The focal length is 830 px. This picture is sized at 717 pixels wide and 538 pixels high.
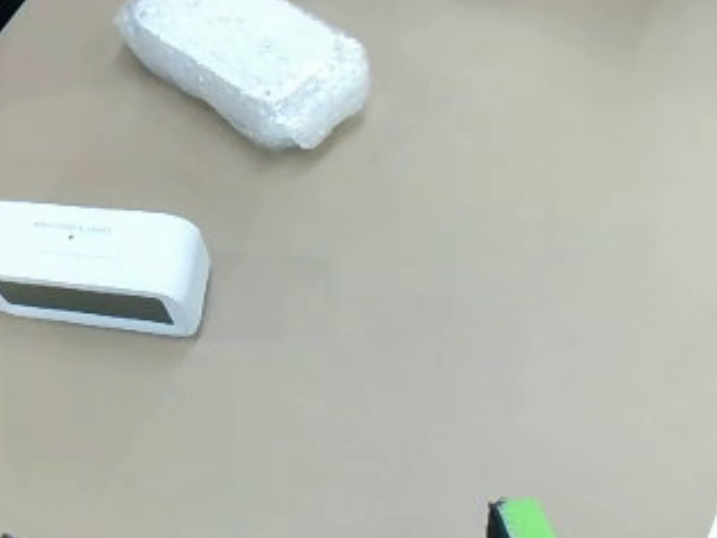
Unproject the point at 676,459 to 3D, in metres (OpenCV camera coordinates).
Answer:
(0.192, 0.109, 0.462)

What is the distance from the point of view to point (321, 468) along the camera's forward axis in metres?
0.46

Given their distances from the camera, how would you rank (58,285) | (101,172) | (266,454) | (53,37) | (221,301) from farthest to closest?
1. (53,37)
2. (101,172)
3. (221,301)
4. (266,454)
5. (58,285)

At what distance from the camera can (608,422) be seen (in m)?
0.47

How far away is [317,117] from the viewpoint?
1.666 ft

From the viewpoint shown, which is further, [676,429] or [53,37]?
[53,37]

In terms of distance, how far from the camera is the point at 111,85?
1.845 ft

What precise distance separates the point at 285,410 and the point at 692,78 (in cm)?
37.4

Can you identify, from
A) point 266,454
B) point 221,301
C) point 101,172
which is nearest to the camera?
point 266,454

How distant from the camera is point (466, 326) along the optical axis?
1.617 ft

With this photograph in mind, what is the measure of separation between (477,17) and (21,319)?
0.38 metres

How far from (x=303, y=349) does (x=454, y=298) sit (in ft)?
0.32

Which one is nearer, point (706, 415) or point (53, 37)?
point (706, 415)

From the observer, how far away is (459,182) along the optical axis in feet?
1.74

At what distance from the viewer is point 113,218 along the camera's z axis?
1.453ft

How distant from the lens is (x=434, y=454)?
46.4 cm

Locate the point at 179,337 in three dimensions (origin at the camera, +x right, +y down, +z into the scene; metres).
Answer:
(-0.107, 0.041, 0.490)

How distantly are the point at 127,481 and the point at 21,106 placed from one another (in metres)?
0.29

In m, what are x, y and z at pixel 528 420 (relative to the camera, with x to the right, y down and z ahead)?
(0.100, 0.086, 0.471)

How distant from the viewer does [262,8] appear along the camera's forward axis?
524 millimetres

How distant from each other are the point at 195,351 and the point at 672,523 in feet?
0.99

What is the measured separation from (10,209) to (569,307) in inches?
13.29

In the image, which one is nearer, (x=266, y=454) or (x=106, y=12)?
(x=266, y=454)
